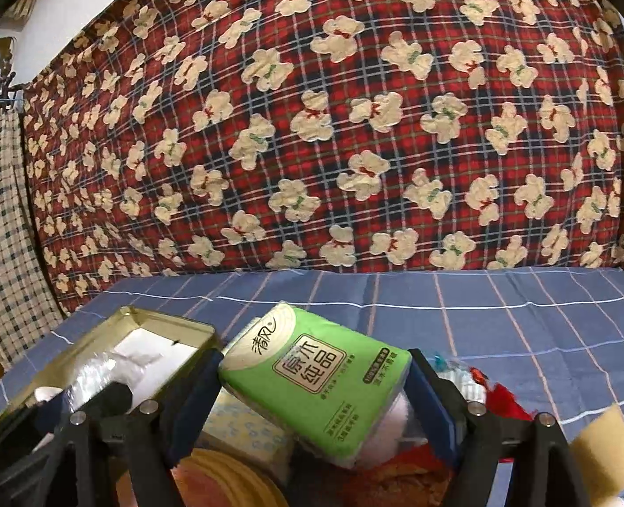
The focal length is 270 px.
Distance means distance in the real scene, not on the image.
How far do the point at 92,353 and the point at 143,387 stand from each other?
116 millimetres

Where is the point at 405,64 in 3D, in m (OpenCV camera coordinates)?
(0.124, -0.260, 0.287)

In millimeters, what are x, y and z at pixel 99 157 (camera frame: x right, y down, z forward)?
(-464, -225, 435)

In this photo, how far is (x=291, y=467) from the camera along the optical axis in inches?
5.25

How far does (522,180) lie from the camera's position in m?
0.309

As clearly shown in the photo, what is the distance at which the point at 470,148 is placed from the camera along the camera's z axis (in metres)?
0.319

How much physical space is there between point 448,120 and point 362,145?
13.0cm

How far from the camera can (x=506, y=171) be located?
12.37 inches

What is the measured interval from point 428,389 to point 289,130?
359mm

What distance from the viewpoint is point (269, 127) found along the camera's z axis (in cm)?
35.5

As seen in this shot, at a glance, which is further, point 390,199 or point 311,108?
point 390,199

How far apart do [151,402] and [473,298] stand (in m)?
0.360

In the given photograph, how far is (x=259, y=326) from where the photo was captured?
0.115 meters

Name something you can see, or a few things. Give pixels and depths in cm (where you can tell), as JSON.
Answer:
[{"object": "yellow sponge", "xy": [608, 443]}, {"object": "green tissue pack", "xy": [311, 382], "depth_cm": 8.8}]

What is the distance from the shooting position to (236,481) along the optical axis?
3.86 inches

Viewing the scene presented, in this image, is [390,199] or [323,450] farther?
[390,199]

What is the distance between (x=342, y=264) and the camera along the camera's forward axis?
0.443 meters

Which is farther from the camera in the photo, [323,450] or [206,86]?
[206,86]
